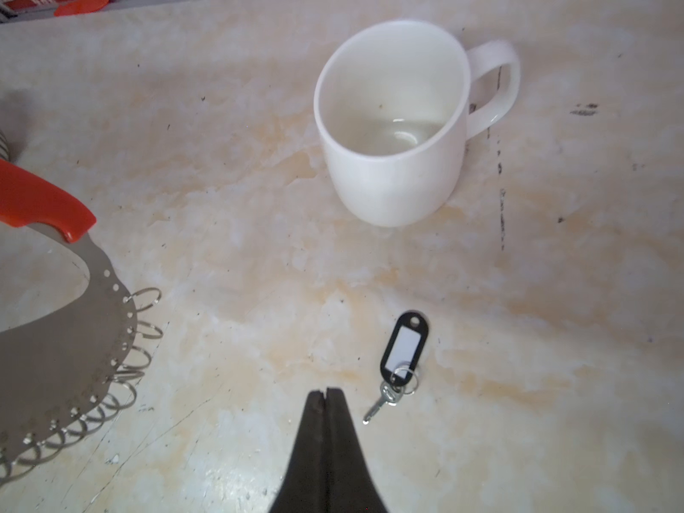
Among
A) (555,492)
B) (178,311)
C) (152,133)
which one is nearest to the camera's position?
(555,492)

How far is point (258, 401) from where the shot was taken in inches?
8.59

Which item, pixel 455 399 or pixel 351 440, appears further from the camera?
pixel 455 399

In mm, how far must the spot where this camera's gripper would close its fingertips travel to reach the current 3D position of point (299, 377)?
129

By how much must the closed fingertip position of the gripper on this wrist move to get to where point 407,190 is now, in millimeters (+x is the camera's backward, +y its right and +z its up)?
(-72, 44, 84)

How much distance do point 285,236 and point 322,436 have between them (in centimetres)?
18.5

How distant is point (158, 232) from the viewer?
27.3cm

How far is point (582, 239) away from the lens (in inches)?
7.76

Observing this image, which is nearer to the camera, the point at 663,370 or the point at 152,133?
the point at 663,370

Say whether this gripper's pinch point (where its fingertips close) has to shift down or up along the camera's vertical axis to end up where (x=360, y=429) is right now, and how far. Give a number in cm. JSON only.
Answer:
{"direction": "down", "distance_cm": 6.2}

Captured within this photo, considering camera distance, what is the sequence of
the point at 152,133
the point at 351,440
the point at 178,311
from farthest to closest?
the point at 152,133 → the point at 178,311 → the point at 351,440

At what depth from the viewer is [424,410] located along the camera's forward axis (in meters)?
0.195

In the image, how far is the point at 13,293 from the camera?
298mm

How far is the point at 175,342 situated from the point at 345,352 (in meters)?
0.151

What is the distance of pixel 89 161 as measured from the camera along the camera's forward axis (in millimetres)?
317

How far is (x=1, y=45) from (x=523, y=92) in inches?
28.89

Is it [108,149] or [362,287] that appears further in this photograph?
[108,149]

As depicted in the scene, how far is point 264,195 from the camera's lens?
0.839 feet

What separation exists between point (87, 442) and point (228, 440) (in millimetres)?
140

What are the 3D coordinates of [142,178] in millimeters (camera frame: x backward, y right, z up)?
(-292, -214, 79)

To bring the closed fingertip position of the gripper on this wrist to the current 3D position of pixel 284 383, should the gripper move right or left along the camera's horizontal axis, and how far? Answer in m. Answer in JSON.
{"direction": "left", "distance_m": 0.037}

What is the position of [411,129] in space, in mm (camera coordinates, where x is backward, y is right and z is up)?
(-210, 50, 86)

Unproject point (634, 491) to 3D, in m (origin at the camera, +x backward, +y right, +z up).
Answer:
(-0.167, 0.156, -0.118)

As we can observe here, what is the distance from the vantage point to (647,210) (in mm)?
193

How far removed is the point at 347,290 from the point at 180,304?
15.3cm

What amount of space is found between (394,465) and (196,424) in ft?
0.503

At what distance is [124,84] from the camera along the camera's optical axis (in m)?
0.331
